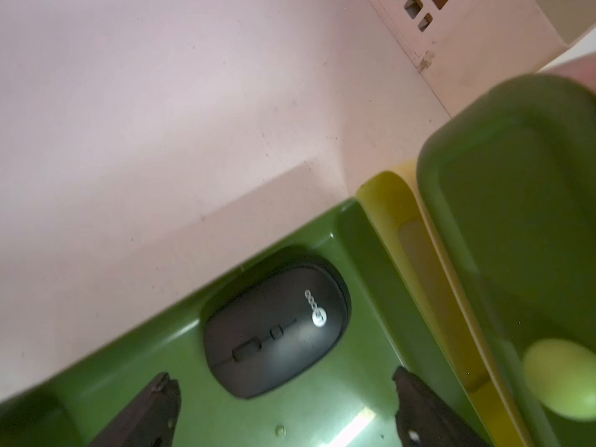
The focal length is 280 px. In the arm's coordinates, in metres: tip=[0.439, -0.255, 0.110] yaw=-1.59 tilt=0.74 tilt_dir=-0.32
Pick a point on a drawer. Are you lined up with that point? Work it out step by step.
Drawer: at (249, 440)
Where the gripper would land, going straight down: (250, 354)
Error right in the image ≈ 0.004 m
Error up in the image ≈ -0.053 m
Image right, in the arm's axes = (cos(yaw), sin(yaw)) = (cos(-1.59), sin(-1.59)) = (-0.019, -1.000)
Image up, in the arm's axes = (-sin(yaw), cos(yaw)) = (1.000, -0.019)
Move = error right × image right + error up × image up = 0.004 × (-0.019, -1.000) + (-0.053) × (1.000, -0.019) = (-0.053, -0.003) m
Target = tip + move = (0.439, -0.255) + (-0.053, -0.003) = (0.386, -0.258) m
Distance to move = √((-0.053)² + (-0.003)²) = 0.053 m
Lined up (within 0.02 m)? 0.053 ≥ 0.02, so no
